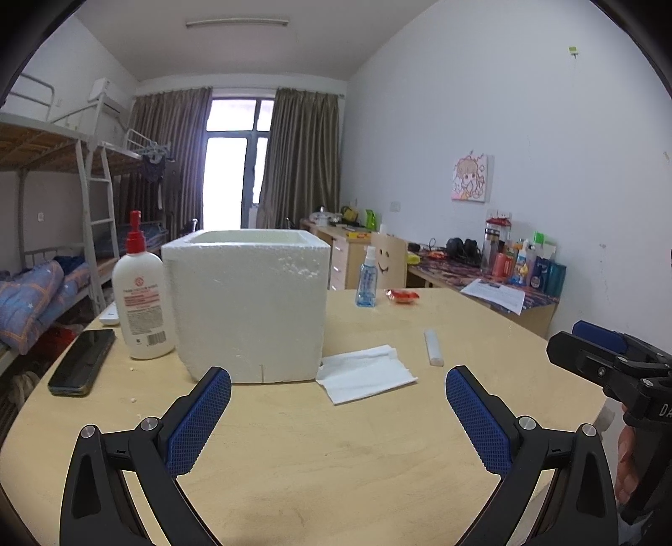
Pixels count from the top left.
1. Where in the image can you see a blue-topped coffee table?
No blue-topped coffee table in view
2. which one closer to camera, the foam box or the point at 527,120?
The foam box
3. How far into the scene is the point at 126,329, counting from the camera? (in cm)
25.6 centimetres
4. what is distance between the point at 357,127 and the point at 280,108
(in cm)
118.7 centimetres
